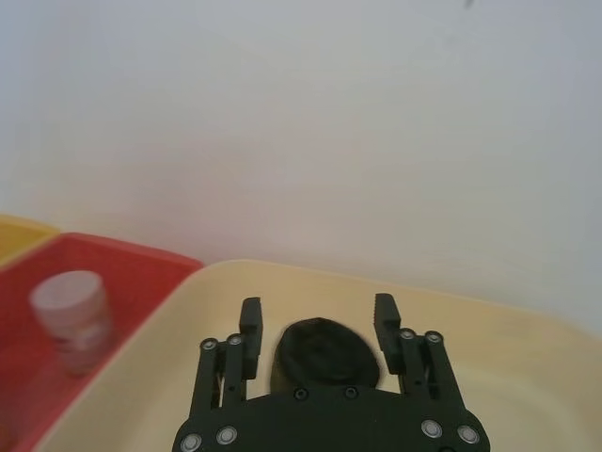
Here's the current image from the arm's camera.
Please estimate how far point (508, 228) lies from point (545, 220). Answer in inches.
approximately 1 inch
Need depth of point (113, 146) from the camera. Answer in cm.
approximately 47 centimetres
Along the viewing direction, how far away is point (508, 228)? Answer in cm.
approximately 34 centimetres
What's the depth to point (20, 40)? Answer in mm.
approximately 446 millimetres
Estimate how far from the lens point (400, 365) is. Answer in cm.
approximately 15 centimetres
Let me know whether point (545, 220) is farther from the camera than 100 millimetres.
yes
